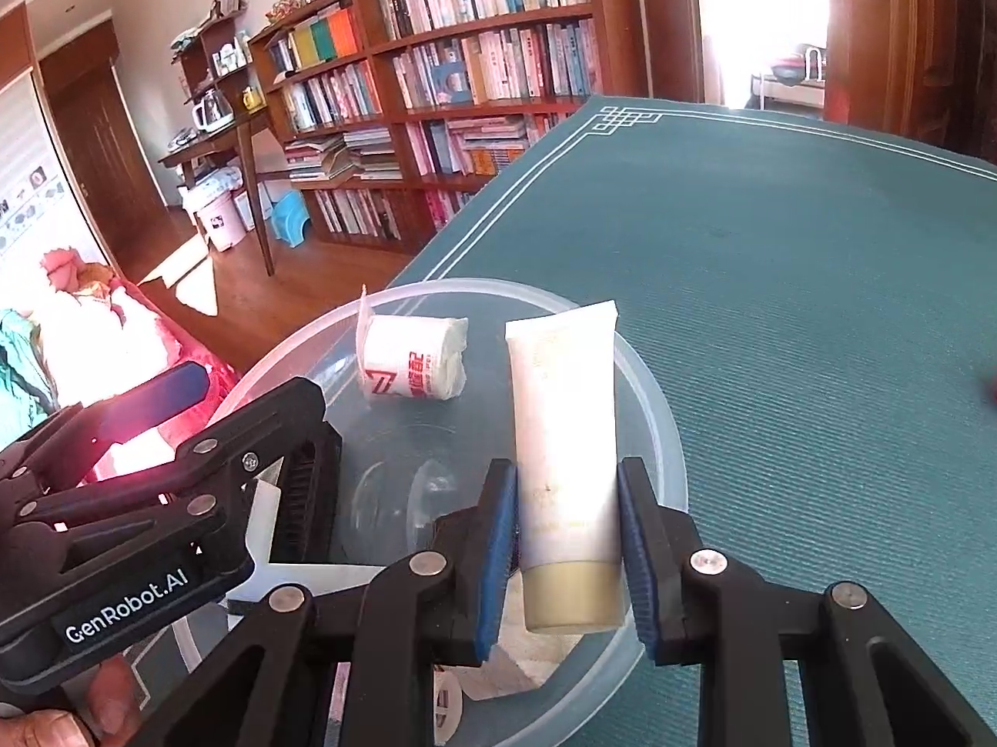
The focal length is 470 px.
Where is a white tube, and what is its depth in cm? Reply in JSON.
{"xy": [558, 354], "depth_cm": 13.1}
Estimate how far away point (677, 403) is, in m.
0.202
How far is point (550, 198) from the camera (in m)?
0.351
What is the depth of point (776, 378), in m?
0.201
